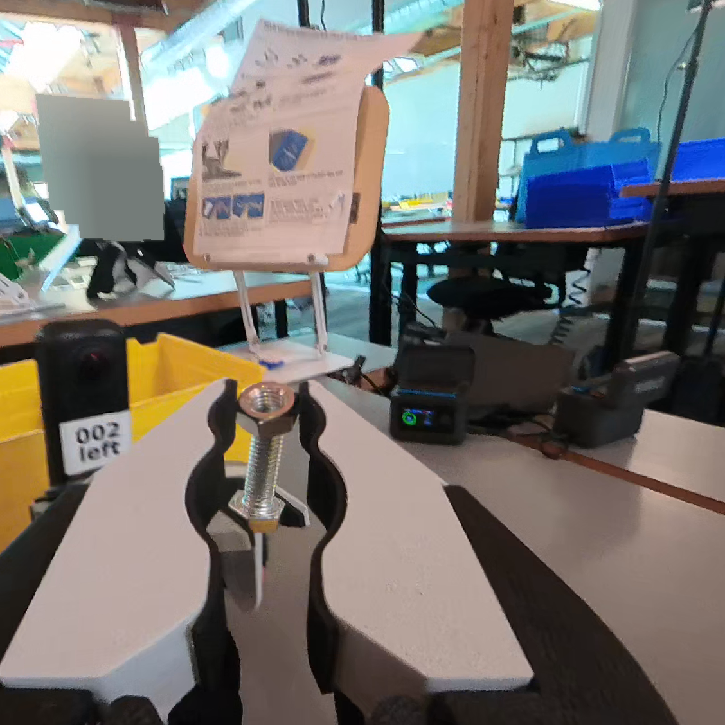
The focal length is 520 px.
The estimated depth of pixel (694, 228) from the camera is 63.6 in.
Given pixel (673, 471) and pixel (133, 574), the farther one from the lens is pixel (673, 471).
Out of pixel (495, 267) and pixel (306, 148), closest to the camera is pixel (306, 148).
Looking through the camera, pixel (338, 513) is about 3.5 in away.
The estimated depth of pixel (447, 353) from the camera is 22.6 in.
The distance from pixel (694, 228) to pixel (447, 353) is 52.4 in.
